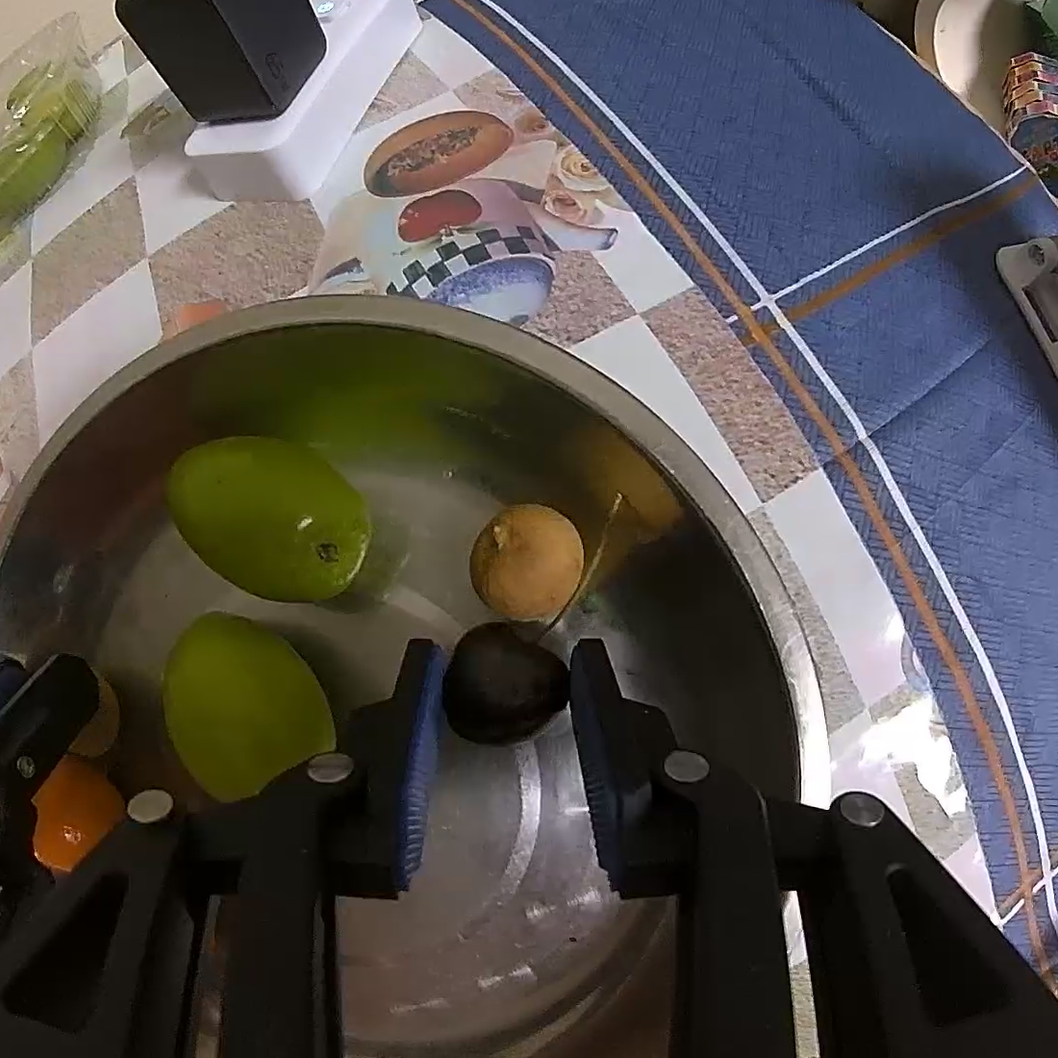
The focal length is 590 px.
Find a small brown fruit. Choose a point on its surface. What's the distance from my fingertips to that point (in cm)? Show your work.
Where the fingertips would meet: pixel (505, 669), depth ≈ 12.9 cm
Small brown fruit: pixel (527, 555), depth ≈ 12.3 cm
Ahead = object depth - fingertip depth = 12.3 - 12.9 = -0.6 cm
Right of the fingertips ≈ 0.5 cm
Down from the fingertips ≈ -2.6 cm
Straight-line distance = √(ahead² + right² + down²) = √((-0.6)² + 0.5² + (-2.6)²) = 2.7 cm
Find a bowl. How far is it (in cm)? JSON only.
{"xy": [511, 971], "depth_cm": 12.3}
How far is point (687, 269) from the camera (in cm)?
15.7
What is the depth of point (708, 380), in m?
0.148
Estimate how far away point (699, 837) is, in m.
0.063
